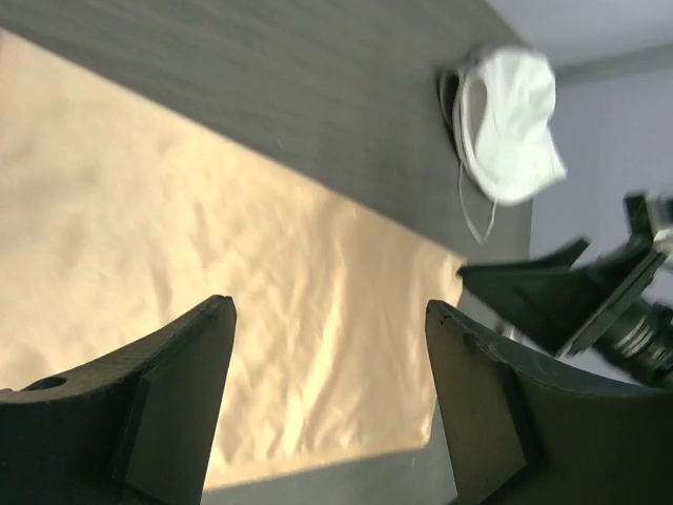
Q1. What left-right shift would put the TCP in line with the cloth at (137, 215) in m? Roughly is fine.
A1. From here, 0.12 m to the left.

Q2. How far is the cloth at (137, 215) in front of your fingers, counting only the gripper's forward direction in m? Roughly is fine.
A2. It's 0.10 m.

